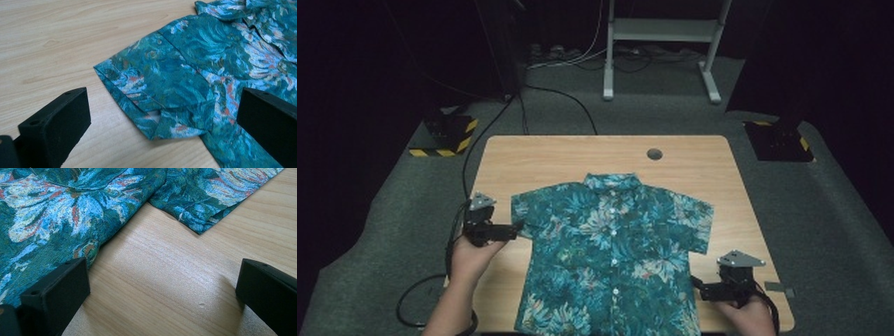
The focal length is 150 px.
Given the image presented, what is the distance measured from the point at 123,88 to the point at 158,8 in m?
0.19

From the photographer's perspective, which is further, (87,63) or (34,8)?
(34,8)

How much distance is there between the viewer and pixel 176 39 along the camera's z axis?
0.793ft

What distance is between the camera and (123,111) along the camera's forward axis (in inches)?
7.00

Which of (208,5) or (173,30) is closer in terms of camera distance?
(173,30)

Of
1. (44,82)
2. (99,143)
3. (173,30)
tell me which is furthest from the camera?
(173,30)

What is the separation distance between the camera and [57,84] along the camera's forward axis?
0.620 ft

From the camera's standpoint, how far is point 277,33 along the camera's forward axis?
0.28m

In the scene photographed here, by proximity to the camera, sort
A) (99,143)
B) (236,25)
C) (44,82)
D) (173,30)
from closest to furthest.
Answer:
(99,143), (44,82), (173,30), (236,25)

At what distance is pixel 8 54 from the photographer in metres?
0.21

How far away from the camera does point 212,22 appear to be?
26.4 cm

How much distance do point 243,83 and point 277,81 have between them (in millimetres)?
55

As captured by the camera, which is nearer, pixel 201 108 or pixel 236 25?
pixel 201 108

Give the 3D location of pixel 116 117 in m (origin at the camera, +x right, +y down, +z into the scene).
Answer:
(-0.036, 0.038, 0.173)

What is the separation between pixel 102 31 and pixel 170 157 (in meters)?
0.21

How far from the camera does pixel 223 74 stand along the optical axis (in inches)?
8.53

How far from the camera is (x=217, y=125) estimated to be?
16.8 centimetres

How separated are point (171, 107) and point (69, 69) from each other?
0.14 meters

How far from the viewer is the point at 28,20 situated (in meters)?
0.25

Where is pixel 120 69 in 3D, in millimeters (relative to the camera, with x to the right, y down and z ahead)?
(-38, -19, 207)

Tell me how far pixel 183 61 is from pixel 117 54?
95mm

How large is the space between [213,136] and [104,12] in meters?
0.26

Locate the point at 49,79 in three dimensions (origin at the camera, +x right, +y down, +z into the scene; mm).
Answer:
(-125, -6, 192)
